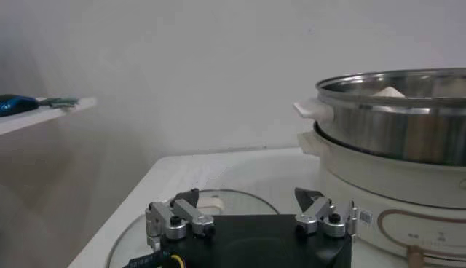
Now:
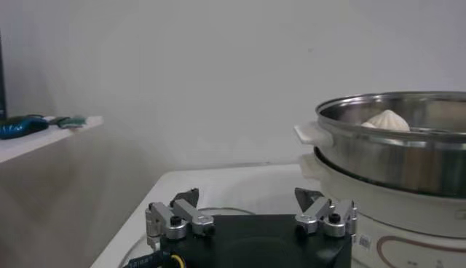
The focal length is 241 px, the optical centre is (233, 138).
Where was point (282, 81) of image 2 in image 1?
[280, 64]
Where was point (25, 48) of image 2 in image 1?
[14, 27]
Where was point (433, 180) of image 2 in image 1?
[437, 148]
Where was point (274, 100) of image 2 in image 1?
[272, 82]
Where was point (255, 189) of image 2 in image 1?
[252, 172]
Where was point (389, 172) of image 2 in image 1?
[391, 142]
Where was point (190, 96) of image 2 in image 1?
[186, 79]
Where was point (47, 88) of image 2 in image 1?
[38, 70]
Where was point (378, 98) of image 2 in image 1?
[379, 77]
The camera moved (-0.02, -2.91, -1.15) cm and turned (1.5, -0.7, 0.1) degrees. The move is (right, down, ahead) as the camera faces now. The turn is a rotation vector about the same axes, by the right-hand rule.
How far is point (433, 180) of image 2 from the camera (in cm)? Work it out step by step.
Same point in image 1: (437, 148)
Lens distortion: small
With the camera's turn undone = (437, 148) rotated by (-1.5, 0.7, -0.1) degrees = (442, 154)
Shift in y = 154 - 180 = -26 px
Pixels from centre = 154 - 138 = 16 px
Depth = (focal length * move down - pixels from centre * move ahead) / shift = (241 * (-2.91) - 16 * (-1.15)) / (-26) = (-701.31 - (-18.4)) / (-26) = -682.91 / (-26) = 26.3 cm
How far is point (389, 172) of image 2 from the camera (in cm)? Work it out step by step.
Same point in image 1: (391, 142)
Lens distortion: small
With the camera's turn undone = (391, 142) rotated by (-1.5, 0.7, -0.1) degrees = (395, 148)
Shift in y = 148 - 172 = -24 px
Pixels from centre = 148 - 138 = 10 px
Depth = (focal length * move down - pixels from centre * move ahead) / shift = (241 * (-2.91) - 10 * (-1.15)) / (-24) = (-701.31 - (-11.5)) / (-24) = -689.81 / (-24) = 28.7 cm
